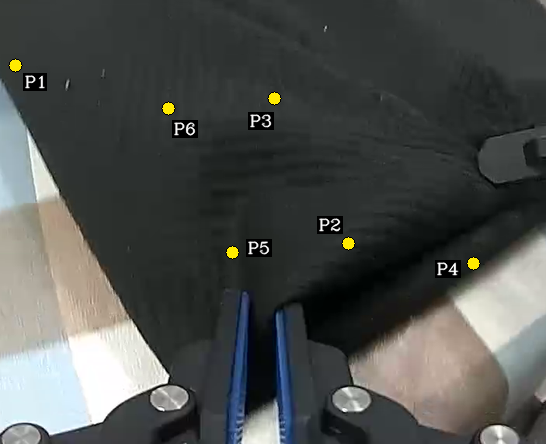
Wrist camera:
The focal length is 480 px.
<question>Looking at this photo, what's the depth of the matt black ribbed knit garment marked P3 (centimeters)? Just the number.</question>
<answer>19.8</answer>
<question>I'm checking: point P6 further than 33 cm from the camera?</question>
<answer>No</answer>
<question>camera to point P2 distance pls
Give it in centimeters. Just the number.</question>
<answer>15.7</answer>
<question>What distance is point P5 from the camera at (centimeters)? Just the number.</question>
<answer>16.2</answer>
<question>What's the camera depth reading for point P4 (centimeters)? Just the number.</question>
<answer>18.4</answer>
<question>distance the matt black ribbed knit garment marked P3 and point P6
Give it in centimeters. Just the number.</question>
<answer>4.5</answer>
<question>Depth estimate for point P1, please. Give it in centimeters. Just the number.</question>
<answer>20.7</answer>
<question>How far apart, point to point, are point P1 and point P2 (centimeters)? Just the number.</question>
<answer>18.4</answer>
